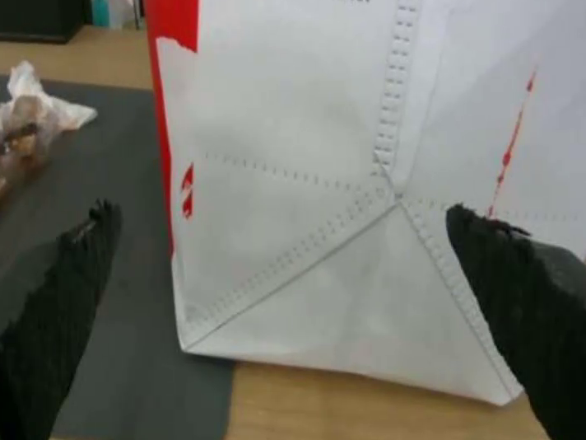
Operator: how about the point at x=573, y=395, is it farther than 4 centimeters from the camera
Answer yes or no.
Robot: Yes.
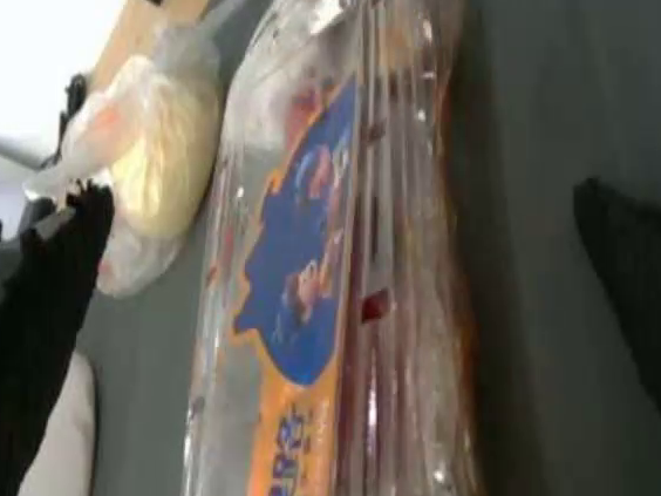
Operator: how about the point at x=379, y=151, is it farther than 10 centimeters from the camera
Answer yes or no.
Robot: Yes.
